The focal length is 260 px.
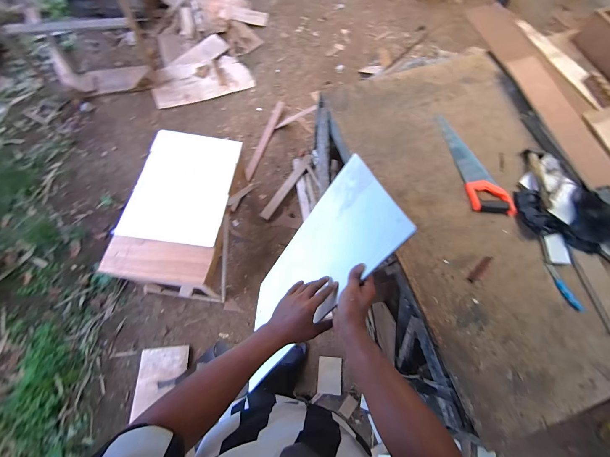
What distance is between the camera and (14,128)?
184.1 centimetres

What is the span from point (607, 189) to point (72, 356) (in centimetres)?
231.3

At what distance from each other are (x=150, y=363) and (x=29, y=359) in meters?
0.61

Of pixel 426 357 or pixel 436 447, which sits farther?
pixel 426 357

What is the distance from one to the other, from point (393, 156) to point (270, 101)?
1562 millimetres

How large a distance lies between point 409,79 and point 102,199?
6.219 feet

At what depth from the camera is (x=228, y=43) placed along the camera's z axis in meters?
2.33

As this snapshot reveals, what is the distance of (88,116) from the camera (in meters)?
1.97

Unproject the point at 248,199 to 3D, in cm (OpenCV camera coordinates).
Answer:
(-39.1, -20.0, 179.2)

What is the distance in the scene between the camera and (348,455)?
0.38 m

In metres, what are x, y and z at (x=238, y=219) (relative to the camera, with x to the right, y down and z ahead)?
(-0.450, -0.063, 1.761)

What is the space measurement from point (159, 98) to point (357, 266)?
2273 millimetres

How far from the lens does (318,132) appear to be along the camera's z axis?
1161mm

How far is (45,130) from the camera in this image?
1.80 m

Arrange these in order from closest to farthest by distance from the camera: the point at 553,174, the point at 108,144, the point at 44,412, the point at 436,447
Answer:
the point at 436,447 → the point at 553,174 → the point at 44,412 → the point at 108,144

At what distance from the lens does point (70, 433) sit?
1.23 metres

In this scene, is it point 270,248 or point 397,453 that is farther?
point 270,248

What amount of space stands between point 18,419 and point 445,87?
7.933 feet

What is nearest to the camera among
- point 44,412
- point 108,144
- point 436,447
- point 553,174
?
point 436,447

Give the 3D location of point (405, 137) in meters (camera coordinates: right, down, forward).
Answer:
(0.372, -0.339, 0.968)

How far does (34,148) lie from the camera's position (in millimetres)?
1783

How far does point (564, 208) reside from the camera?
0.81 meters

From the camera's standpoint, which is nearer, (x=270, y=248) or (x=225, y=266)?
(x=225, y=266)
